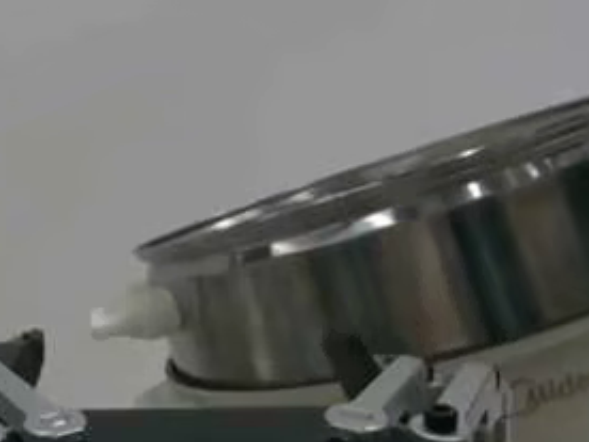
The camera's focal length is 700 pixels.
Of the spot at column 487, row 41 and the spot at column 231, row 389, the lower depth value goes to the spot at column 231, row 389.
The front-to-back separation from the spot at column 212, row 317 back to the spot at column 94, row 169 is 0.368 metres.
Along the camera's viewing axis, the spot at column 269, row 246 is 0.296 metres out.
